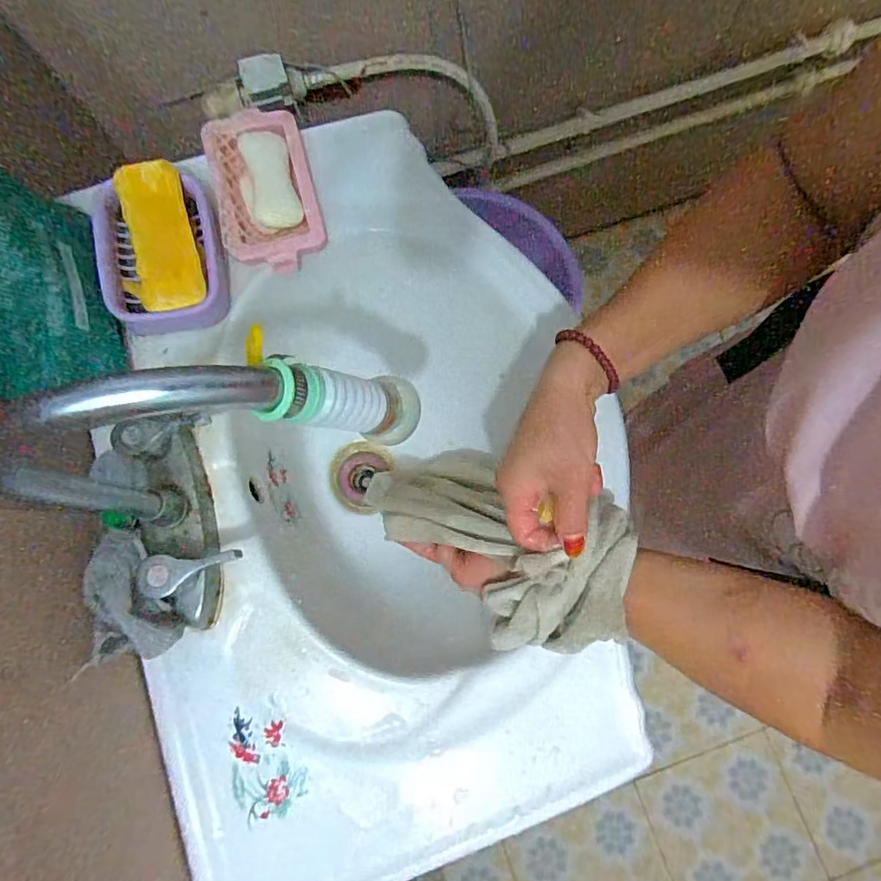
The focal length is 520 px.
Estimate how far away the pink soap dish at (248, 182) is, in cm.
44.9
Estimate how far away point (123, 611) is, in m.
0.33
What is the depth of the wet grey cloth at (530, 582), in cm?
41.7
